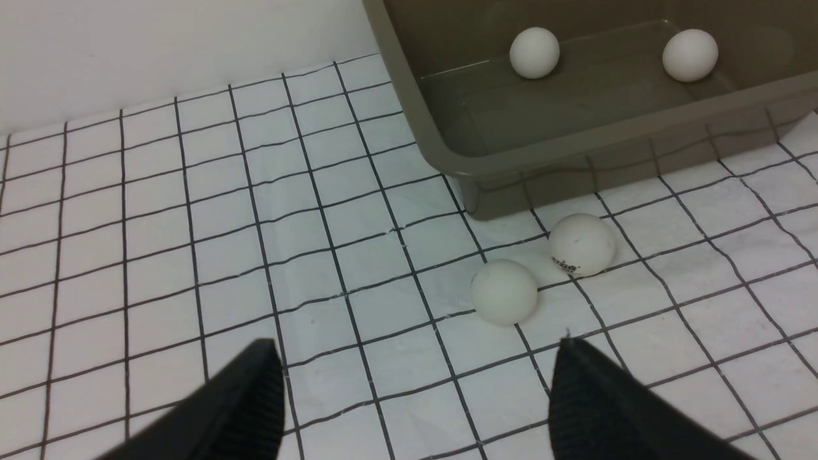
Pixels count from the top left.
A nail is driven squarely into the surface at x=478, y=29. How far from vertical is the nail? approx. 84 degrees
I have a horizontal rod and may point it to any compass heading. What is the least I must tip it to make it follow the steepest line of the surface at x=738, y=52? approx. 78 degrees
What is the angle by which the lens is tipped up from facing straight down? approx. 38 degrees
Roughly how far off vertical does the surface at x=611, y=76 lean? approx. 89 degrees
